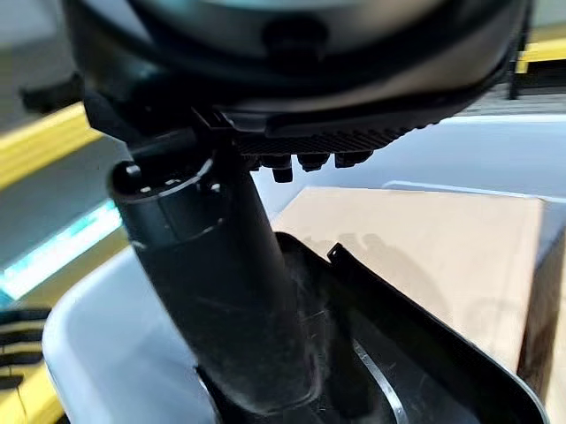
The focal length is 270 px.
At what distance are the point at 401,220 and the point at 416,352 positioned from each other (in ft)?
0.604

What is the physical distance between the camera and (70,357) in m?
0.215

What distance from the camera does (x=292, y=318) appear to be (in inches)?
2.99

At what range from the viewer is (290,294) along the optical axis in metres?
0.076

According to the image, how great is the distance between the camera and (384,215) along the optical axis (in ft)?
0.947

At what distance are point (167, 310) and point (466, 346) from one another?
0.110 meters

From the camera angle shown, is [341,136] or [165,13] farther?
[341,136]

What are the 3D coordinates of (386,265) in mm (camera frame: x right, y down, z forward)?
(93, 42, 244)

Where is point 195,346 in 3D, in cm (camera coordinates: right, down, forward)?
(-2.3, 3.4, 7.1)

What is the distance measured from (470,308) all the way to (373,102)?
204 millimetres

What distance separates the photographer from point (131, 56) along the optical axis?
0.046 metres

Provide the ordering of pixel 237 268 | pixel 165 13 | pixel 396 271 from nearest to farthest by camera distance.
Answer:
pixel 165 13 < pixel 237 268 < pixel 396 271

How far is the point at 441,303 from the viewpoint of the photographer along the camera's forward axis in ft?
0.668

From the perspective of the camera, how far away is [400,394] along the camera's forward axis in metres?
0.106

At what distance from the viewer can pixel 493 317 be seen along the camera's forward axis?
0.187 meters

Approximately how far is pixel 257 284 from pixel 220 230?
1.7 centimetres

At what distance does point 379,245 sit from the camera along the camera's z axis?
263mm

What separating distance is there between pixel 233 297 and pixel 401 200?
0.271 meters

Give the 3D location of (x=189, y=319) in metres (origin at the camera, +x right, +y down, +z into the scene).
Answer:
(-0.023, 0.024, 0.065)

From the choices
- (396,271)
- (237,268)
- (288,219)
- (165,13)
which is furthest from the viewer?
(288,219)

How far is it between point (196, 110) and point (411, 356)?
11.9 centimetres

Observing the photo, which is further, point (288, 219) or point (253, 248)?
point (288, 219)

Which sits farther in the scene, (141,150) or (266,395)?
(266,395)
